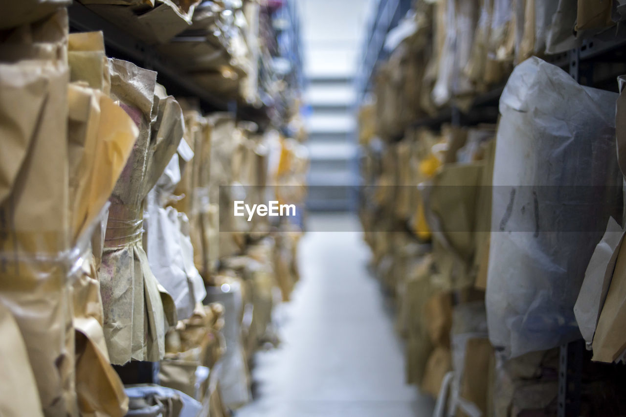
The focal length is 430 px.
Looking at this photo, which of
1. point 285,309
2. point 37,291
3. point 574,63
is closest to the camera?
point 37,291

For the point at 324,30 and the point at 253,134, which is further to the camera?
the point at 324,30

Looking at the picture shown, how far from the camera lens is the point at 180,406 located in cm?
96

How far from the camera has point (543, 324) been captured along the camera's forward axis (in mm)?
922

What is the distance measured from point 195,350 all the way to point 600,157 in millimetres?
1030

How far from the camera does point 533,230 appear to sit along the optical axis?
912 mm

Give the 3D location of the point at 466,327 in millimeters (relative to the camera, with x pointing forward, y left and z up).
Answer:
(1368, -490, -379)

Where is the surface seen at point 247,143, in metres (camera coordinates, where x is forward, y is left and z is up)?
(1.71, 0.26, 0.26)

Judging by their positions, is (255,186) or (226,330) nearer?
(226,330)

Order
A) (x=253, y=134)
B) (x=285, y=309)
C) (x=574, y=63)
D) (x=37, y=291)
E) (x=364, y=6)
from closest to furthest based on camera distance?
(x=37, y=291) → (x=574, y=63) → (x=253, y=134) → (x=285, y=309) → (x=364, y=6)

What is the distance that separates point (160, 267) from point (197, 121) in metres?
0.43

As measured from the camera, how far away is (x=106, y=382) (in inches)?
21.6

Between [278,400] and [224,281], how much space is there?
2.16 feet

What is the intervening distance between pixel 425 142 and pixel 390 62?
115 centimetres

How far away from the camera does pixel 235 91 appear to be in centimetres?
164

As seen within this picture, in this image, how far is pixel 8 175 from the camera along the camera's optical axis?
1.39 ft

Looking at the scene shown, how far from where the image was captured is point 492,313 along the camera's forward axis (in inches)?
38.8

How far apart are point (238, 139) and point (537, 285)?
3.54 feet

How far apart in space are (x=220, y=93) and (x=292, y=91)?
9.99ft

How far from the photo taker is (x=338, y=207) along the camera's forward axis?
7867 mm

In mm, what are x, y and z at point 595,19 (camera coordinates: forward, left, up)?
(790, -520, 347)

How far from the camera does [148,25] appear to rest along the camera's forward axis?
0.88 metres

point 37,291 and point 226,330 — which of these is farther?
point 226,330
